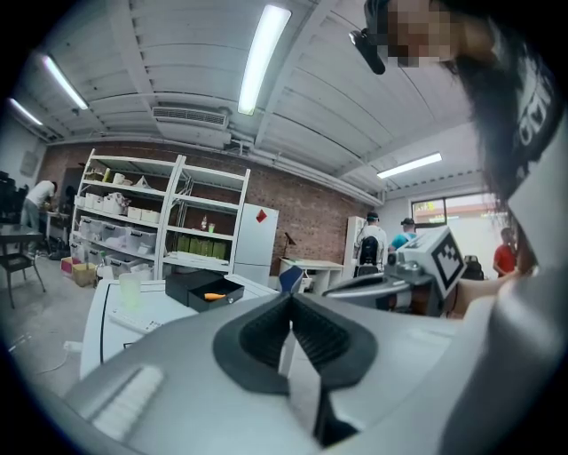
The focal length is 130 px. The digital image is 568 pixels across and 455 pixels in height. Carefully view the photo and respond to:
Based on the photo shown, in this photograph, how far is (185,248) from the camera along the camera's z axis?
168.3cm

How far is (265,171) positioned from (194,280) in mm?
2508

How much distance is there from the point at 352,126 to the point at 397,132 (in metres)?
0.725

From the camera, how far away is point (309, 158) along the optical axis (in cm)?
271.3

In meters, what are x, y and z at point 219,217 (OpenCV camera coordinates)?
(-1.174, -0.171, 2.217)

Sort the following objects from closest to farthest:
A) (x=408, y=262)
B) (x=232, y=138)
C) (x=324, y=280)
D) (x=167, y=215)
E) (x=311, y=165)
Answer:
(x=408, y=262)
(x=167, y=215)
(x=232, y=138)
(x=324, y=280)
(x=311, y=165)

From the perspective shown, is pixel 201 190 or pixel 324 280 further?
pixel 324 280

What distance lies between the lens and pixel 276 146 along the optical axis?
2436 millimetres

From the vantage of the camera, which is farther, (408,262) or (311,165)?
(311,165)

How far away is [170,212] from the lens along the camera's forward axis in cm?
188.5

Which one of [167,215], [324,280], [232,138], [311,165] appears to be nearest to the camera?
[167,215]

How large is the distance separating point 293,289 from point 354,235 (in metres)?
2.451

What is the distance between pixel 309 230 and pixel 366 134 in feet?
6.923

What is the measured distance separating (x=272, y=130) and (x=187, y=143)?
1607mm

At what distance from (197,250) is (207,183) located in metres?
1.177

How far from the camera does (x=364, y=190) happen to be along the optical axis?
3.603 metres

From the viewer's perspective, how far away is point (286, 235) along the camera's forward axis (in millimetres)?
2691

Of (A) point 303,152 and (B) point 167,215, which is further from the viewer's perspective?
(A) point 303,152

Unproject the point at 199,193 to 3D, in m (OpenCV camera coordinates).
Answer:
(-1.544, -0.598, 2.101)

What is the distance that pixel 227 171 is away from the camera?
91.45 inches

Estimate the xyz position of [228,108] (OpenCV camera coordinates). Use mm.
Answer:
(-701, -1434, 1240)

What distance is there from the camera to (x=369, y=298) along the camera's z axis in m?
0.136

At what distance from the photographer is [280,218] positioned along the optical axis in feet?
8.742
